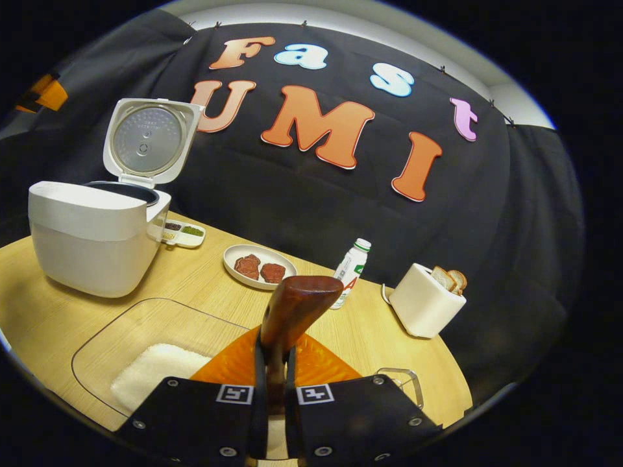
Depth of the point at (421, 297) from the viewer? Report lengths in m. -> 0.467 meters
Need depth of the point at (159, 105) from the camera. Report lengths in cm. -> 27.8 centimeters
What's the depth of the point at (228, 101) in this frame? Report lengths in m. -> 0.620 meters
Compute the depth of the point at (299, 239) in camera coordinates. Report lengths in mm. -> 795 millimeters
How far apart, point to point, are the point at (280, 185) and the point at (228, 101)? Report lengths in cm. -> 46.1 centimeters
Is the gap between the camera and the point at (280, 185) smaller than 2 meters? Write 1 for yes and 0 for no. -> 1
